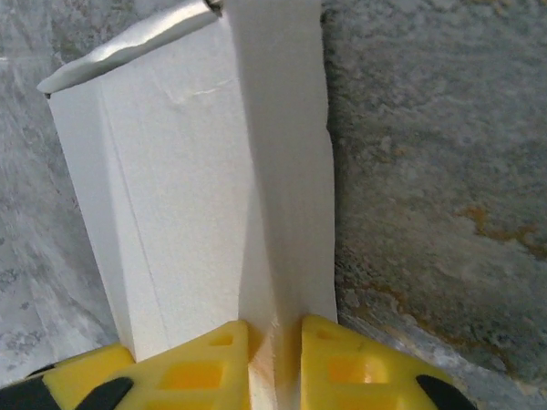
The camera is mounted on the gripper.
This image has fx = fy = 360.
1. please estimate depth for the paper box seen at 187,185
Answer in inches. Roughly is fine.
4 in.
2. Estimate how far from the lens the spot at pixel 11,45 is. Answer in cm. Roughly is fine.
26 cm.
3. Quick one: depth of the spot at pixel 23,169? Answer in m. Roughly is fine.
0.35 m.
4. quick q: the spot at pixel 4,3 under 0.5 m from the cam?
Yes.
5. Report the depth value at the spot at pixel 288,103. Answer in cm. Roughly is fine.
8 cm.
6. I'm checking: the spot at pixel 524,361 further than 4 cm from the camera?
Yes.
